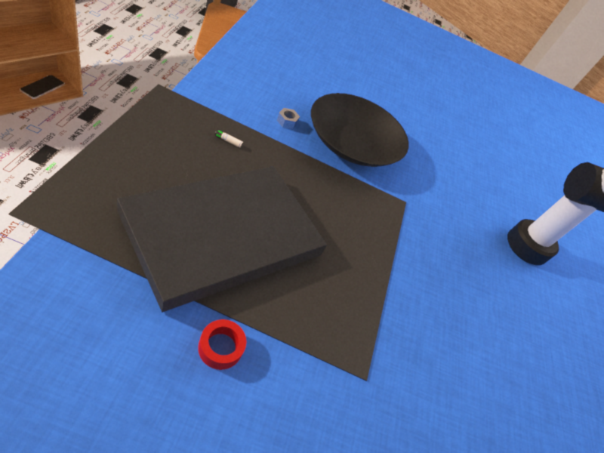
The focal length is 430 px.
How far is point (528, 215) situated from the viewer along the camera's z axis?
31.66 inches

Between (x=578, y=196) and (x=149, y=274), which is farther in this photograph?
(x=578, y=196)

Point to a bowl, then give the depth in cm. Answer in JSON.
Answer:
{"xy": [359, 130], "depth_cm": 79.7}

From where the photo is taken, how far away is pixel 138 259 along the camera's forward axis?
19.83 inches

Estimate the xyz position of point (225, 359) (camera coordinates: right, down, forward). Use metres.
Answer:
(-0.079, 0.137, 0.447)

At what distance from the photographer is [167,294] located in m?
0.461

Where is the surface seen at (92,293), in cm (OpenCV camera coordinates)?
(-22.5, 7.2, 46.6)

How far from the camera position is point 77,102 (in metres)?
1.819

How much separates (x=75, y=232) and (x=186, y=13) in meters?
2.394

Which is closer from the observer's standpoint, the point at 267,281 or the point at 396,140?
the point at 267,281

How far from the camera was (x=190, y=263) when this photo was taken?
49.2 cm

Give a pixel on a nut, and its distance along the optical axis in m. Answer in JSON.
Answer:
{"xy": [288, 118], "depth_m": 0.732}

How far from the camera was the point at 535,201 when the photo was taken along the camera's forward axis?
0.841 metres

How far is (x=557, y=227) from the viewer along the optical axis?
67.0 centimetres

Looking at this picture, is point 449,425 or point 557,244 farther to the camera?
point 557,244

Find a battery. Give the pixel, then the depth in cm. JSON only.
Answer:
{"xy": [229, 138], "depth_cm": 66.6}

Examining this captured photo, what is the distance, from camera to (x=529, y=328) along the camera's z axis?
0.630 meters

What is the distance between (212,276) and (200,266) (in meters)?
0.018

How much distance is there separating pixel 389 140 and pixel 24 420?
2.152 feet

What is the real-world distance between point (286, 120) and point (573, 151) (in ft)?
2.378
